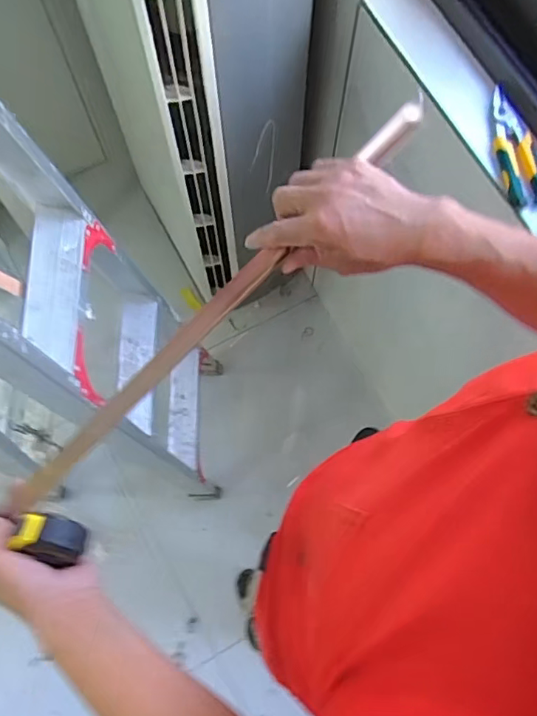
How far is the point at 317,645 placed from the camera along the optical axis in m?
0.238

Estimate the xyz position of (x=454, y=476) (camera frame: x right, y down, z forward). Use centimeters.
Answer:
(9.0, 5.9, 24.2)

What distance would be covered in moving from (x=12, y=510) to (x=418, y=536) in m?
0.440

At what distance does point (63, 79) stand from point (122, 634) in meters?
1.616

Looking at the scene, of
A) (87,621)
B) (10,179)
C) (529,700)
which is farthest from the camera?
(10,179)

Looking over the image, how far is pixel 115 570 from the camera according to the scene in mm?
1397

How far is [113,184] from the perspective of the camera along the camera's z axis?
1.761 metres

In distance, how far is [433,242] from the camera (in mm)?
480

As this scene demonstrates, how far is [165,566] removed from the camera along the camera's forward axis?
141.3 centimetres

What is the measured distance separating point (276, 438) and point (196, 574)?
555 millimetres

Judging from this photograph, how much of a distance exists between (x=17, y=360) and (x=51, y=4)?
1.105m

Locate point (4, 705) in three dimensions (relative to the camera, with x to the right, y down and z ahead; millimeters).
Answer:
(-677, 902, 1290)

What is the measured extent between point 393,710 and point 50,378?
2.110 ft

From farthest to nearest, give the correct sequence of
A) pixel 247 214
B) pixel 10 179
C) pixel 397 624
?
1. pixel 247 214
2. pixel 10 179
3. pixel 397 624

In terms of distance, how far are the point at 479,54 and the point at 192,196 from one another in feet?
1.990

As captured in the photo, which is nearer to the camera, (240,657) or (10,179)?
(10,179)

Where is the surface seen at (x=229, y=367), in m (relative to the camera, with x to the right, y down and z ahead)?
(-0.114, 0.048, 1.665)

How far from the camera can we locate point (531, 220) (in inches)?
31.13

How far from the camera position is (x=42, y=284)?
31.15 inches

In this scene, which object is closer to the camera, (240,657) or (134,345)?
(134,345)

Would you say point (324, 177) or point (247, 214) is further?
point (247, 214)

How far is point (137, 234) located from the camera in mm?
1905

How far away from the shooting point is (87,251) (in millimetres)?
842
